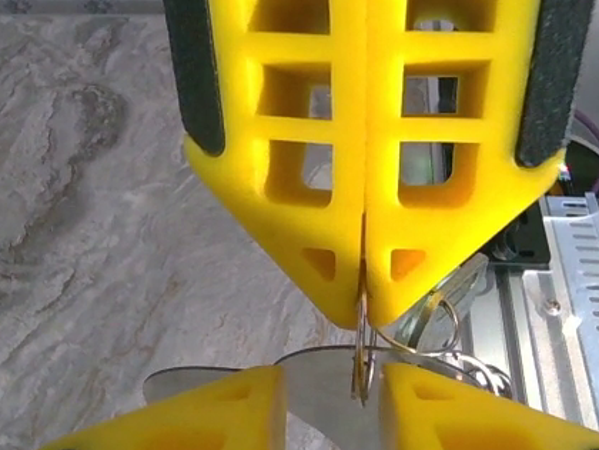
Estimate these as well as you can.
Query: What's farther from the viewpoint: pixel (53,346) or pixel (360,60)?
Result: Pixel (53,346).
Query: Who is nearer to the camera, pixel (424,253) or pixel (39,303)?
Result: Pixel (424,253).
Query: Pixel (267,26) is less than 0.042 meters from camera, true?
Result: Nope.
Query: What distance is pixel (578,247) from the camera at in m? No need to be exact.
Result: Approximately 0.41 meters.
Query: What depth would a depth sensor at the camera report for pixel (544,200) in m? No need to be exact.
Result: Approximately 0.44 meters.
